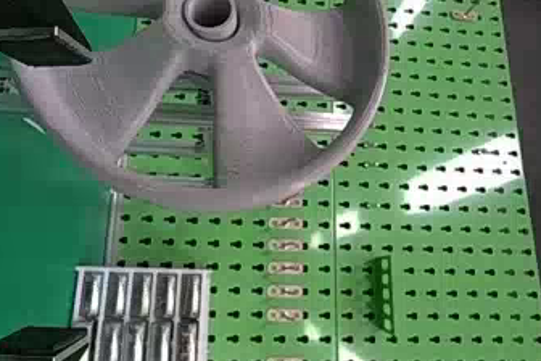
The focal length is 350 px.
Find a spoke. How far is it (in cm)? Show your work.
Position in the image: (94, 100)
Opposite edges: (41, 117), (176, 78)
Span in the image = sqrt((176 - 41)^2 + (117 - 78)^2) = 141 px
Actual span: about 9.6 cm
Distance = focal length * actual span / span in the image = 350 * 9.6 / 141 = 23.8 cm
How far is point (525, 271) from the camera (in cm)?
82.6
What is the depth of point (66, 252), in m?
0.569
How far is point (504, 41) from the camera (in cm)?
96.3
